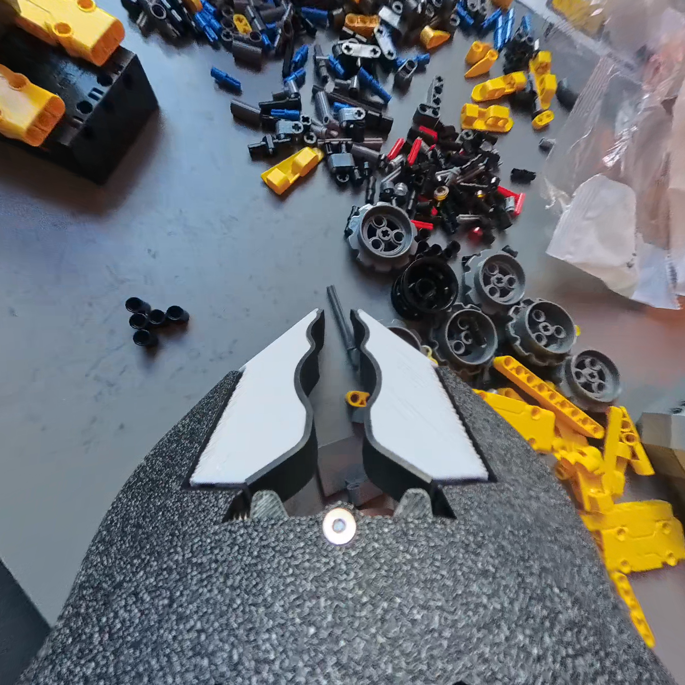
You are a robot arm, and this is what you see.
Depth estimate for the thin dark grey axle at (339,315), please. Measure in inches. 6.1
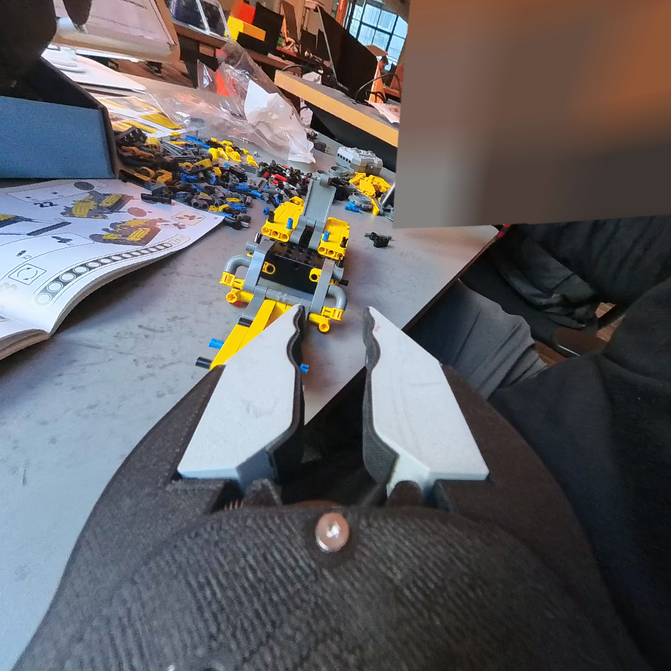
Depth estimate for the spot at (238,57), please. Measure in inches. 17.9
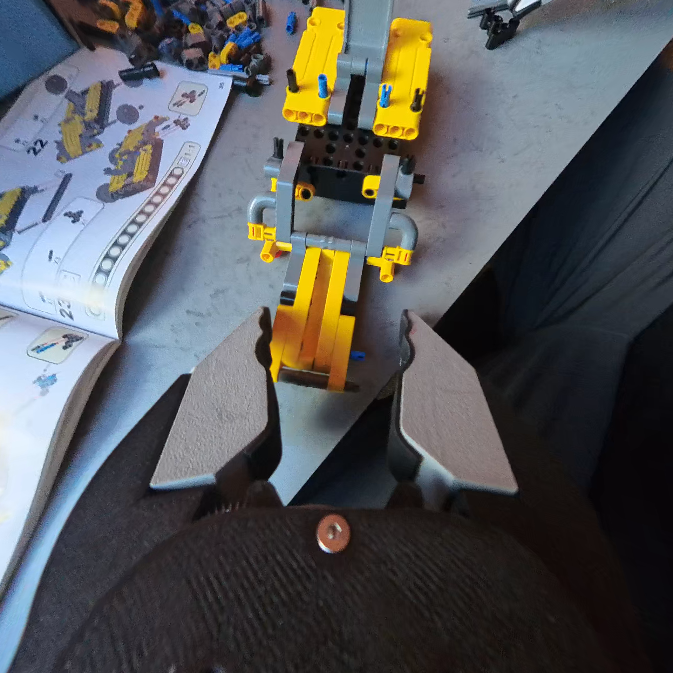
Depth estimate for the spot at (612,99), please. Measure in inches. 7.5
